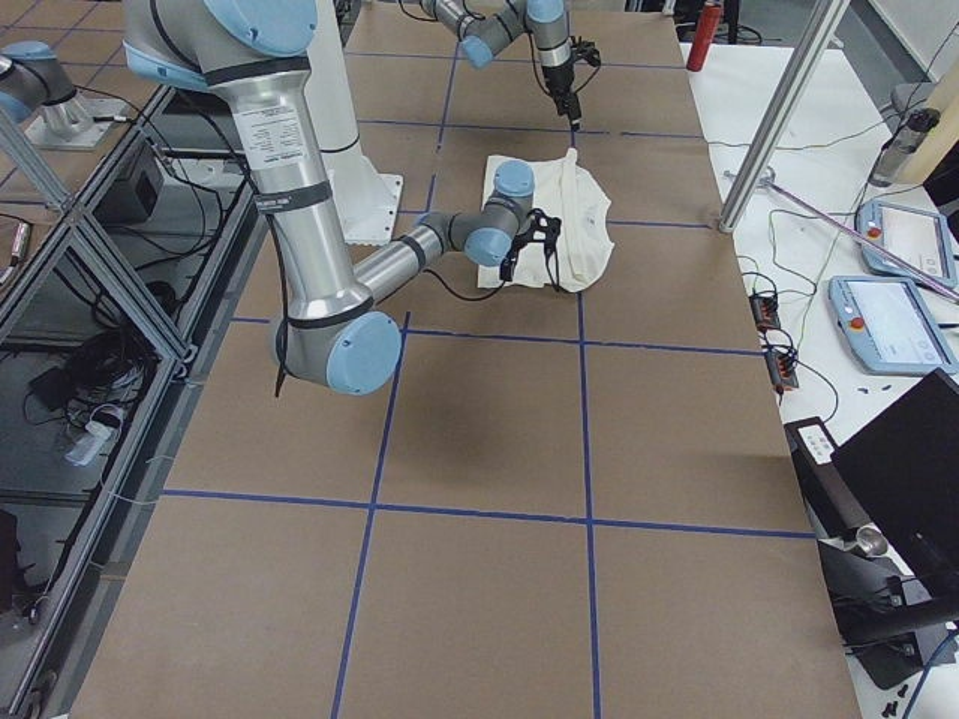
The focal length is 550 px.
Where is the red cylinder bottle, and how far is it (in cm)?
(709, 23), 196.2 cm
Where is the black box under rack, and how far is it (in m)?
(131, 198), 2.414 m
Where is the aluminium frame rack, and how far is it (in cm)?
(143, 229), 245.2 cm
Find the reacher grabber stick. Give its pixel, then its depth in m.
(769, 180), 1.692 m
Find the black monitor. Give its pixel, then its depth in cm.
(896, 481), 88.3 cm
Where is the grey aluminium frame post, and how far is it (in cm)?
(775, 129), 118.5 cm
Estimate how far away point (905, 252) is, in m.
1.488
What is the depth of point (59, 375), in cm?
201.1
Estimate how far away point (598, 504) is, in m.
1.025
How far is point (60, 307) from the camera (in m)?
2.197
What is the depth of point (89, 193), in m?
1.603
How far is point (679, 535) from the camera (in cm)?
99.1
